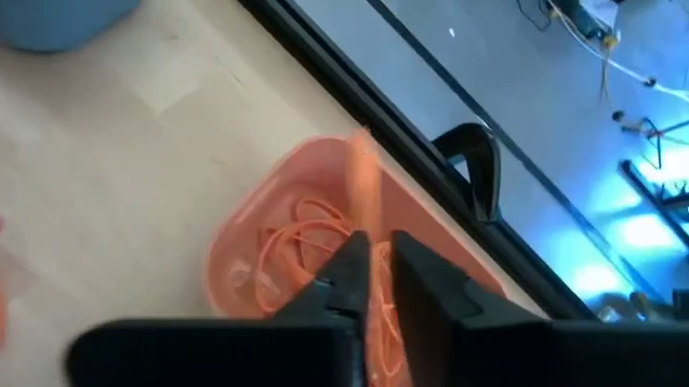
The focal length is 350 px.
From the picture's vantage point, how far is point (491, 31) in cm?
188.0

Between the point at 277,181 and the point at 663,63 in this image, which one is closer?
the point at 277,181

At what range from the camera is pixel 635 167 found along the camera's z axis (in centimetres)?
209.3

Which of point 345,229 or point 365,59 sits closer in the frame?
point 345,229

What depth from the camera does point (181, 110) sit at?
208 millimetres

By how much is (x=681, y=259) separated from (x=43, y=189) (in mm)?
2829

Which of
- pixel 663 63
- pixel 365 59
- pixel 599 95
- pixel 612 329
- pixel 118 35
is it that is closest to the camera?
pixel 612 329

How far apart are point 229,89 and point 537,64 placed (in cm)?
220.6

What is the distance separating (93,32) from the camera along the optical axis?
0.188 metres

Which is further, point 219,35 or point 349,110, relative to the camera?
point 349,110

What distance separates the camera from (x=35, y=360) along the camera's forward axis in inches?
5.96

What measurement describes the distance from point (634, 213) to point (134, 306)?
2.478 metres

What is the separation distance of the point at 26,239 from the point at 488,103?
1776 millimetres

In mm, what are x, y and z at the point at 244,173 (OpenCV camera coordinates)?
(-61, -12, 214)

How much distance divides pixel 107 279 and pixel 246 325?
17.4 cm

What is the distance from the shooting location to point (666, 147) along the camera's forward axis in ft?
7.696

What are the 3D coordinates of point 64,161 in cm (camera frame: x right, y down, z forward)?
(-14.1, -1.6, 17.5)

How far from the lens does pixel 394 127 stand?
0.269 m

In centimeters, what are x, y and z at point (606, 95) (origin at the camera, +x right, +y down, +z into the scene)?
(167.0, -62.4, 221.5)

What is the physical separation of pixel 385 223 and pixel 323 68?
0.405ft

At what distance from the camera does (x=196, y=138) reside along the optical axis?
0.207 meters

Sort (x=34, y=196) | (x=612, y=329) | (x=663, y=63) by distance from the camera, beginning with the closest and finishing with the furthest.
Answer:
(x=612, y=329), (x=34, y=196), (x=663, y=63)

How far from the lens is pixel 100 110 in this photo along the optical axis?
0.189m
